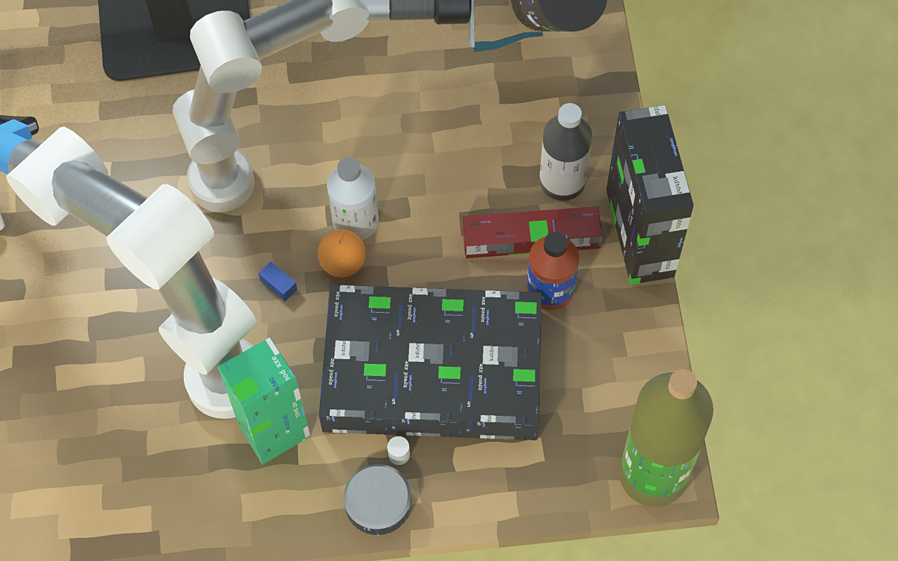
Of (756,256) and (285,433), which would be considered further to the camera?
(756,256)

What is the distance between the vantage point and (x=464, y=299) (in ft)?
6.868

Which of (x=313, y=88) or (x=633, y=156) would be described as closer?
(x=633, y=156)

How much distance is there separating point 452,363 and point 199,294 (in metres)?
0.370

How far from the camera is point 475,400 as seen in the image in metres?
2.030

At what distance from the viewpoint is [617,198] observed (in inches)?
84.80

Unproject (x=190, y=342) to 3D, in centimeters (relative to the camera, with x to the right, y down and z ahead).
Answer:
(-30.7, 7.4, 189.7)

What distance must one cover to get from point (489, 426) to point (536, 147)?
446 mm

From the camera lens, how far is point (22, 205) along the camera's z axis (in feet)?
7.311

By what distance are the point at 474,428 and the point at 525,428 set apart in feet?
0.214

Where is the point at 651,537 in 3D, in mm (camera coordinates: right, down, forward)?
(378, 480, 2979)

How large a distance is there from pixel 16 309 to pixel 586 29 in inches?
35.72

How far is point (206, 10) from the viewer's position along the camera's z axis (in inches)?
92.84

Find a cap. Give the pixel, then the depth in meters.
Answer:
[398,450], 2.031 meters

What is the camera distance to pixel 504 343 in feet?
6.775

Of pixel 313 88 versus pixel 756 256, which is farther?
pixel 756 256

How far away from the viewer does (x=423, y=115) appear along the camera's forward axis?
228.7cm

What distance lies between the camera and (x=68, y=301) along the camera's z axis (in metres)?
2.162
